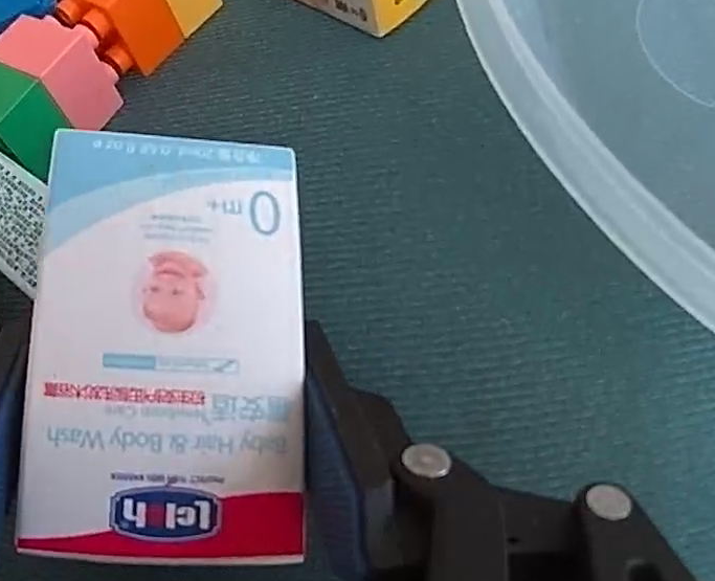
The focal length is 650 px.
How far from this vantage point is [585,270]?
0.136 m

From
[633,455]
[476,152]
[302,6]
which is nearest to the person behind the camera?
[633,455]

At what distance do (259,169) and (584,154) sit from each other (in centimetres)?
6.3

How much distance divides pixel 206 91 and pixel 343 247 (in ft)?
0.221

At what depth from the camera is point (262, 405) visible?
100 millimetres

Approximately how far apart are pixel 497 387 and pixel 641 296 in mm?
37

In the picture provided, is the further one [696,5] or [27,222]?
[696,5]

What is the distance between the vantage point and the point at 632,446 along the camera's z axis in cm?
11.8

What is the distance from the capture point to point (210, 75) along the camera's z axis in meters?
0.177

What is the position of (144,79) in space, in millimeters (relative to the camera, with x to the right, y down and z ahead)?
(-63, -64, 180)

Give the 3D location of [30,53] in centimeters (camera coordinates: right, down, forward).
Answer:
(-8.8, -6.4, 15.1)

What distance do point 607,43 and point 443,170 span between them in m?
0.063

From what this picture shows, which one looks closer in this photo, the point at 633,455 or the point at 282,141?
the point at 633,455

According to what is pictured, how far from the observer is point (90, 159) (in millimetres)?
100

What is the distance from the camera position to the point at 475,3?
134 mm

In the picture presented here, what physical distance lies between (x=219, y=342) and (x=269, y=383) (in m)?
0.010

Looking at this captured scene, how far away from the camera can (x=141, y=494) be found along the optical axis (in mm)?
91

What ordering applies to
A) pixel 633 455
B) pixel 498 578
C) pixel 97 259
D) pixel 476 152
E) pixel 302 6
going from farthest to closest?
pixel 302 6 > pixel 476 152 > pixel 633 455 > pixel 97 259 > pixel 498 578

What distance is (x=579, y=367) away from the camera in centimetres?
12.7

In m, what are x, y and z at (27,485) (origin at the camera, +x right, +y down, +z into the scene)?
(-0.047, 0.032, 0.086)

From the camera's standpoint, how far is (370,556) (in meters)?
0.073

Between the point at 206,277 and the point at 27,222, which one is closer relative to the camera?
the point at 206,277

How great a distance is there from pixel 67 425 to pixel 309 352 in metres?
0.041
